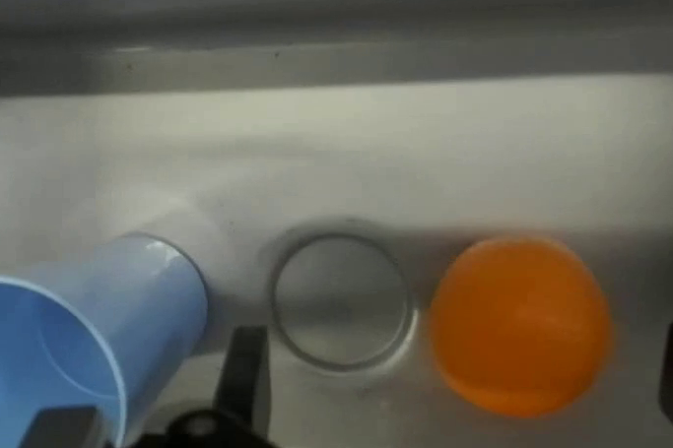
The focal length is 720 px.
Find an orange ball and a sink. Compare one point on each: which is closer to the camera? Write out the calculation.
Orange ball: pixel (520, 325), depth ~ 14.8 cm
Sink: pixel (346, 137), depth ~ 18.4 cm
Comparison: 14.8 < 18.4
Closer: orange ball
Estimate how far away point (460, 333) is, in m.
0.154
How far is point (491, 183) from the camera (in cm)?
18.0
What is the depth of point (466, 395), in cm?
15.7
